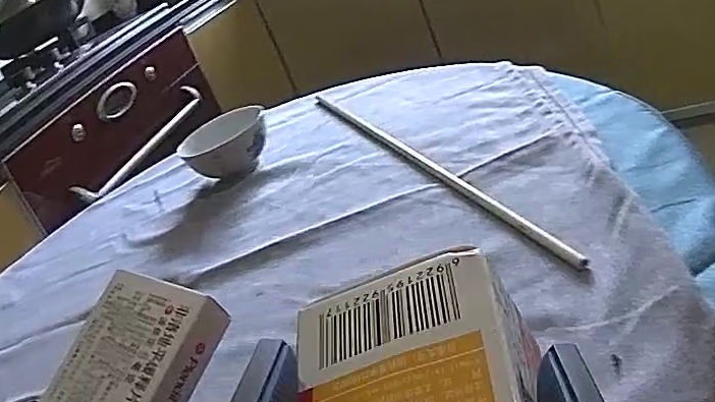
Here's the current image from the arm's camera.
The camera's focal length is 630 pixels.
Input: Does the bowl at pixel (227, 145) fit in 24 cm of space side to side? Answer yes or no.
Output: Yes
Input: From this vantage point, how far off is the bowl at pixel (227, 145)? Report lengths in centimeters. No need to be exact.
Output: 68 cm from the camera.
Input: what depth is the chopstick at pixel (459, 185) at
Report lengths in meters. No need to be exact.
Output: Estimated at 0.52 m.
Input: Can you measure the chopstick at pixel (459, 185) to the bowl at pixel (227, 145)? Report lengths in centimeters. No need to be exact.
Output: Roughly 30 cm in a straight line.
